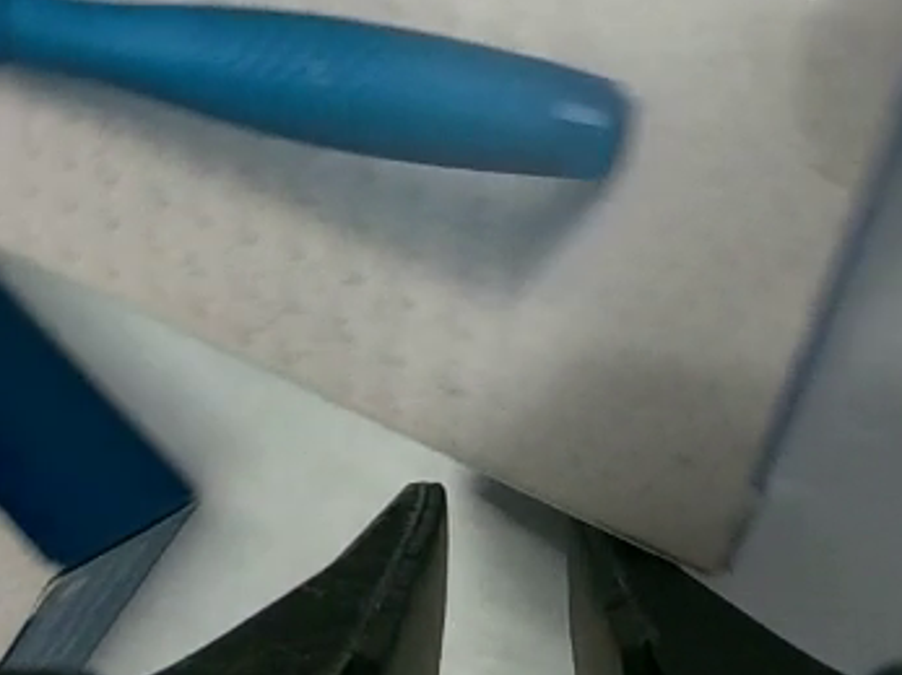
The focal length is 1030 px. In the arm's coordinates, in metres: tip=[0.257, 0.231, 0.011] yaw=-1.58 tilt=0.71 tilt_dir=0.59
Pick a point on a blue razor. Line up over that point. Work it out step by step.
Blue razor: at (396, 94)
Spot straight below the gripper: (510, 476)
Gap right in the image: about 0.002 m
Gap up in the image: about 0.057 m
Image right, in the arm's axes = (cos(yaw), sin(yaw)) = (cos(-1.58), sin(-1.58)) = (-0.009, -1.000)
Image up, in the arm's axes = (-sin(yaw), cos(yaw)) = (1.000, -0.009)
Move = gap right * image right + gap up * image up = 0.002 * (-0.009, -1.000) + 0.057 * (1.000, -0.009) = (0.057, -0.003) m
Target = tip + move = (0.257, 0.231) + (0.057, -0.003) = (0.314, 0.228) m
Distance to move = sqrt(0.057^2 + (-0.003)^2) = 0.057 m
Lined up before the move (within 0.02 m)? 0.057 >= 0.02, so no
